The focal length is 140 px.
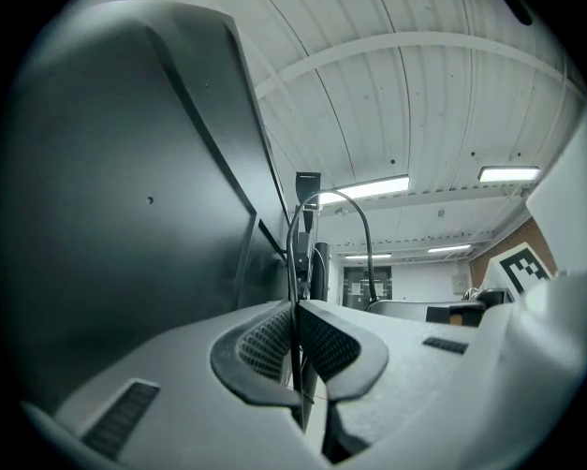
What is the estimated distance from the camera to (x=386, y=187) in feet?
4.26

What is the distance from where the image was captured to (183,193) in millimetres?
91

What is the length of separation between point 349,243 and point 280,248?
3886 millimetres

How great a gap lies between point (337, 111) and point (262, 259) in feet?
5.07

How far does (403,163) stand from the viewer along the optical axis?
1365mm

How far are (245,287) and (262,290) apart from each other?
0.07m

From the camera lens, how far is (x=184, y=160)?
0.09 m

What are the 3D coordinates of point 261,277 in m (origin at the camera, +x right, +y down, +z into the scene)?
(-0.059, 0.080, 0.254)

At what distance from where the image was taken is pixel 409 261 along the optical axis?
3781 mm

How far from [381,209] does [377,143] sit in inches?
39.87

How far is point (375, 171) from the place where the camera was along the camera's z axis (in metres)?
1.60

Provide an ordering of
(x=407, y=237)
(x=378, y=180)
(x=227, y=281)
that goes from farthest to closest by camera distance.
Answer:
(x=407, y=237) → (x=378, y=180) → (x=227, y=281)

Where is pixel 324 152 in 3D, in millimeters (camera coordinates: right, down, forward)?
(365, -984, 1507)

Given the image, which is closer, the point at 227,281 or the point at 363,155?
the point at 227,281

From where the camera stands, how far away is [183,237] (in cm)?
9.3

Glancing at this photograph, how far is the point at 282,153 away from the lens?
1.60 metres

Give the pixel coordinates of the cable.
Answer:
[359,213]

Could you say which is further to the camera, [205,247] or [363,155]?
[363,155]
